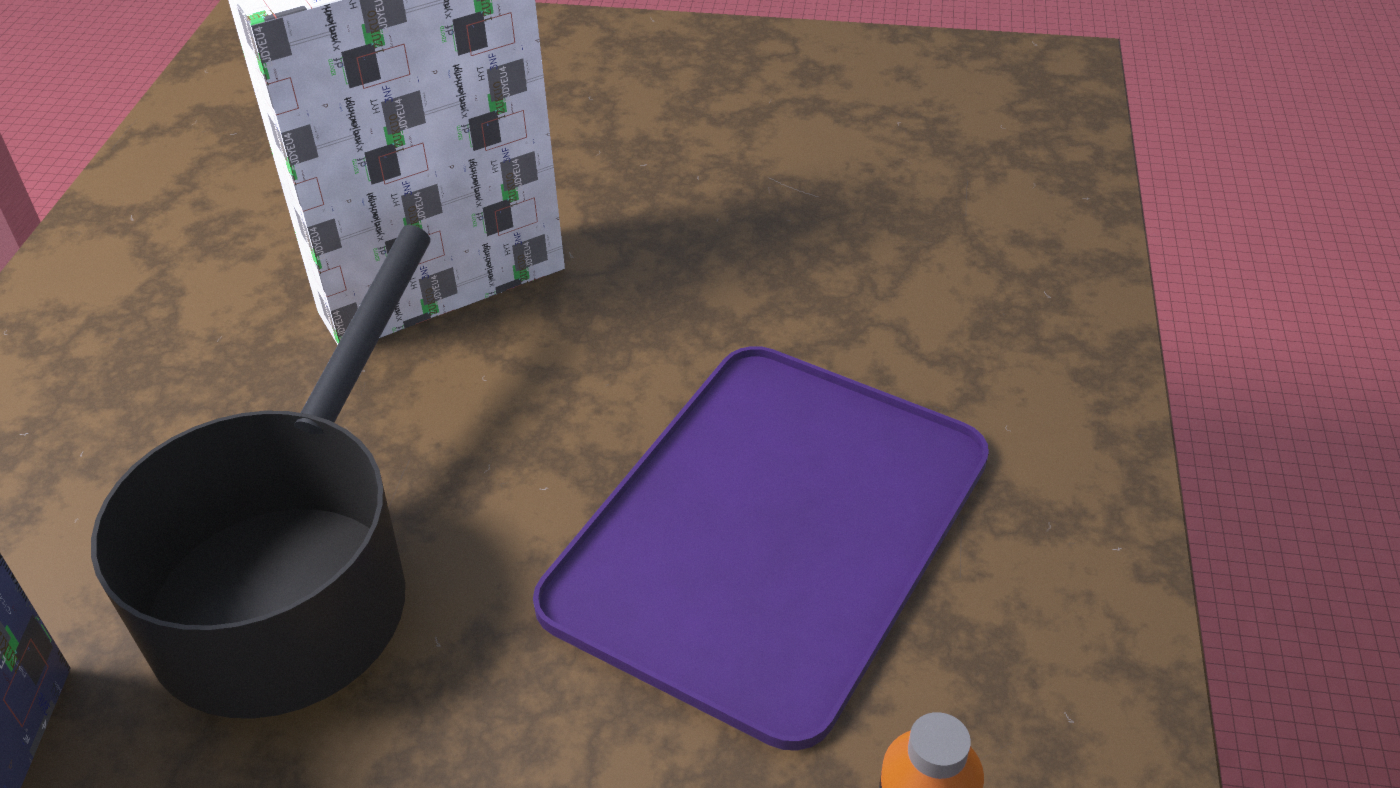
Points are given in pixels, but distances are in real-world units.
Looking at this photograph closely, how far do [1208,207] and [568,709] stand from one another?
2.204m

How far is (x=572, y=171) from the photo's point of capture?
3.948ft

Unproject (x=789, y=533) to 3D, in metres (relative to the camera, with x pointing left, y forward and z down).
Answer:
(-0.060, 0.900, 0.094)

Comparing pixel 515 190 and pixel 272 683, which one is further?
pixel 515 190

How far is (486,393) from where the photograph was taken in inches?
39.51

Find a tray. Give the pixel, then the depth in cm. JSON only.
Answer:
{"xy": [765, 544], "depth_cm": 89.4}

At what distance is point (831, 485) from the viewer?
36.60 inches

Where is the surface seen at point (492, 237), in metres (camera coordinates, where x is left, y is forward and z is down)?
(0.162, 1.045, -0.122)

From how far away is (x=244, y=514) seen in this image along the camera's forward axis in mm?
911

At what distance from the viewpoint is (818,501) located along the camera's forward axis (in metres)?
0.920

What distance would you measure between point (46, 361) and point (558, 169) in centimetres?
45.1

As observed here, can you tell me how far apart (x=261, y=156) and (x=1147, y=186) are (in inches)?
77.74

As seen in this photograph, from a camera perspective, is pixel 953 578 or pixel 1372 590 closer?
pixel 953 578

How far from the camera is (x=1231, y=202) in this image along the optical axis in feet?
8.713

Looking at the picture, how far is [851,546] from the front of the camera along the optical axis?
89.1cm

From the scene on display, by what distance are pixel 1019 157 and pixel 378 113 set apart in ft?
1.915

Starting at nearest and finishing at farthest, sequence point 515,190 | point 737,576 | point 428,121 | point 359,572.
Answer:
1. point 359,572
2. point 737,576
3. point 428,121
4. point 515,190

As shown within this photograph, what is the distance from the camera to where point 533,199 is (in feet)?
3.423
